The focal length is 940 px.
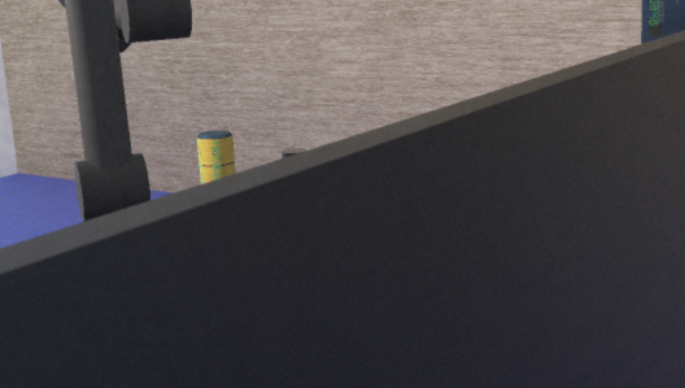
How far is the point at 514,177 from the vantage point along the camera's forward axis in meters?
0.48

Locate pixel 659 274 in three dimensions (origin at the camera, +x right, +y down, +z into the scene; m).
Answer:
(0.224, 0.057, 0.685)

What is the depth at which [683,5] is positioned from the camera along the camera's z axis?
1.03 meters

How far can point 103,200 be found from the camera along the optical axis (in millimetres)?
1022

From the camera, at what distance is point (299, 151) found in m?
1.09

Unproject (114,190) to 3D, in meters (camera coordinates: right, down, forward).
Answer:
(-0.250, -0.004, 1.024)

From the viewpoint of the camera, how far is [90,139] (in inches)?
40.37

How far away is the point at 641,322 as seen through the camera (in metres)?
0.66

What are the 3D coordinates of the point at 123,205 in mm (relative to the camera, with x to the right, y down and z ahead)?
(-242, 13, 1035)

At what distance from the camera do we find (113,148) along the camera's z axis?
1.03 m

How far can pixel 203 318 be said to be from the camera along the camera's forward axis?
0.30 metres

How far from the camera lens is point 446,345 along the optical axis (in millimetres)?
435
